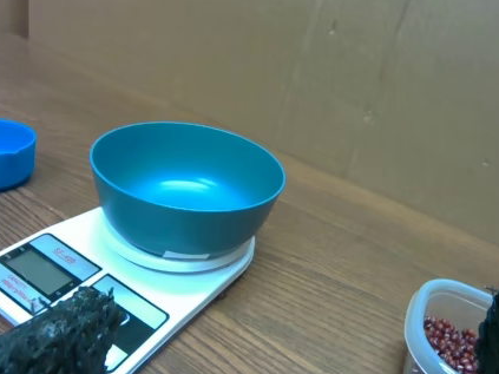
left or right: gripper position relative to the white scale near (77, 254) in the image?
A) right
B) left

A

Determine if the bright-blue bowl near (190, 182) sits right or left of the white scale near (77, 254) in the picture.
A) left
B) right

B

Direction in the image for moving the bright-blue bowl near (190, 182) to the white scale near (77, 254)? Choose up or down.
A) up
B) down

B

